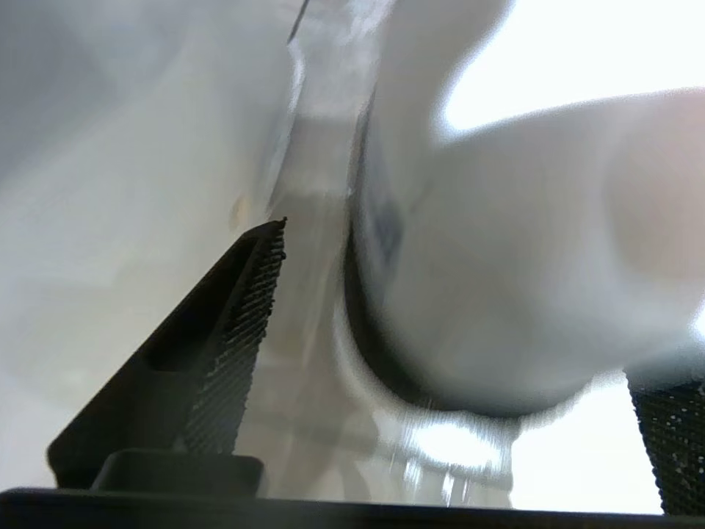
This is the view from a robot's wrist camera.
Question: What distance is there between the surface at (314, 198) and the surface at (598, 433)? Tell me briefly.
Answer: Around 226 mm, point to point.

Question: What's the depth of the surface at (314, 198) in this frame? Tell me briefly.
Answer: 307 mm.

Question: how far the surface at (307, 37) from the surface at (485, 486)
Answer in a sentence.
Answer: They're about 329 mm apart.

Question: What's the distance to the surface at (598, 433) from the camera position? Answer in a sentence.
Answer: It's about 266 mm away.

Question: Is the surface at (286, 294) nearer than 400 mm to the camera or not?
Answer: yes

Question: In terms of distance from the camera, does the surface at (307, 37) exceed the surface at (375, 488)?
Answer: yes

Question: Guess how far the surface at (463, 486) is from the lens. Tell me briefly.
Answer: Somewhere near 257 mm.

